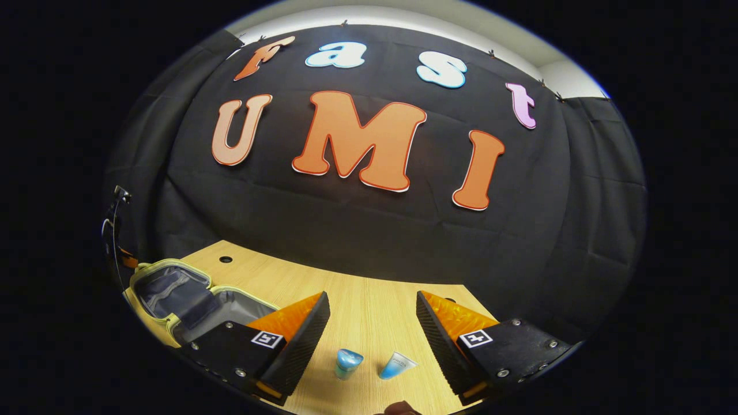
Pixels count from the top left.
1. Given the surface at (322, 317) and the surface at (353, 249), return the one farther from the camera.
[A] the surface at (353, 249) [B] the surface at (322, 317)
A
2. What distance separates the surface at (361, 174) from the camera?
[A] 51 millimetres [B] 111 millimetres [C] 524 millimetres [D] 241 millimetres
C
3. Camera-to-surface at (248, 199) range?
[A] 2415 millimetres [B] 1146 millimetres [C] 544 millimetres
C
4. What's the straight distance from the surface at (298, 320) over to the surface at (298, 314)?
9 millimetres
5. What's the z-distance of the surface at (245, 287) from the camera?
[A] 3910 millimetres [B] 1854 millimetres [C] 417 millimetres [D] 879 millimetres
C
